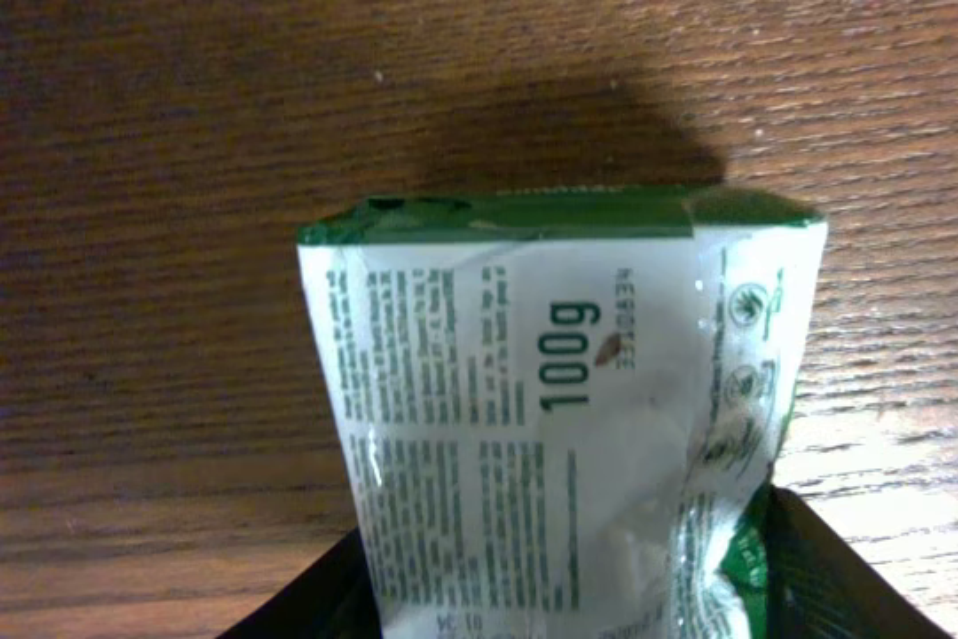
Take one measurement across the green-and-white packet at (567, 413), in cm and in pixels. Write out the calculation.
Physical size ≈ 5.1 cm
Endpoints: (334, 413), (788, 413)
Apparent size = 788 - 334 = 454 px
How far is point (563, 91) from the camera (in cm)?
7.9
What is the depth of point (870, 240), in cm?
8.6
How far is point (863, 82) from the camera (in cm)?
8.0
